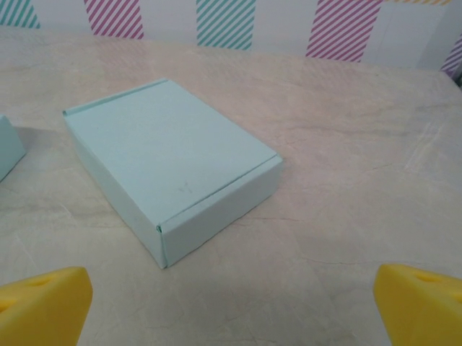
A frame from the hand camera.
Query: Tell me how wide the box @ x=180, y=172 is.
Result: 11 cm
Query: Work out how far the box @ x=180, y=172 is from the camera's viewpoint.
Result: 19 cm
